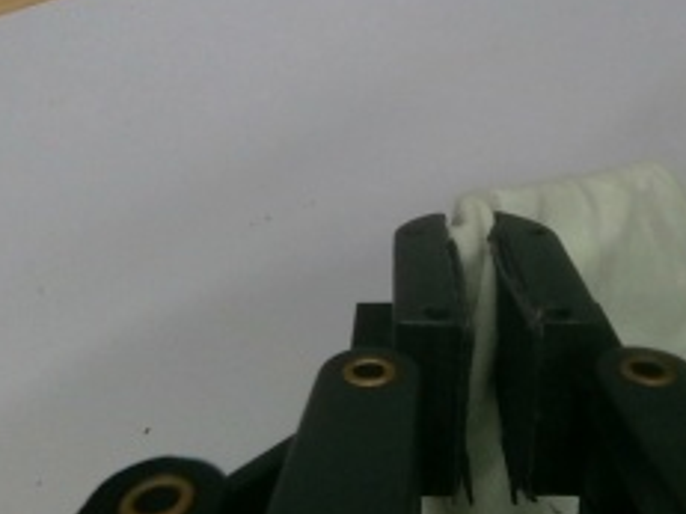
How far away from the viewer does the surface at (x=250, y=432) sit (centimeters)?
I'd estimate 20.3 cm.
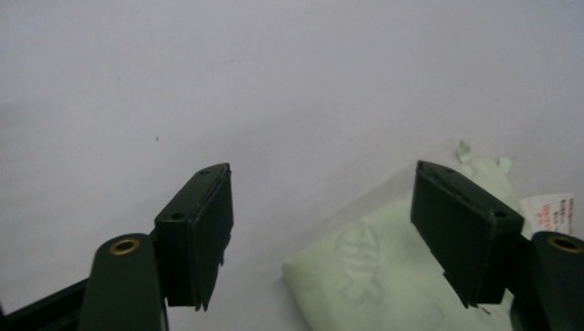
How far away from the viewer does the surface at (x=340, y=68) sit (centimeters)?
I'd estimate 23.8 cm.
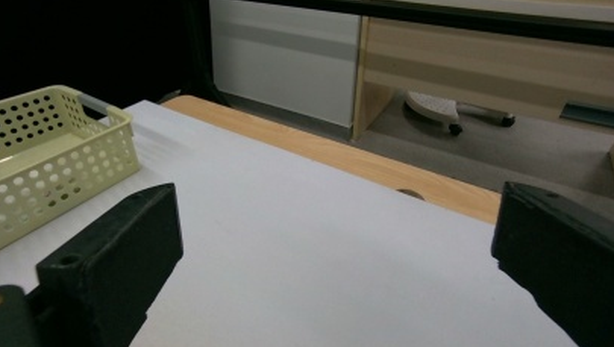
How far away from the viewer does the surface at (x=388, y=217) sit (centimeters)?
I'd estimate 40.2 cm.
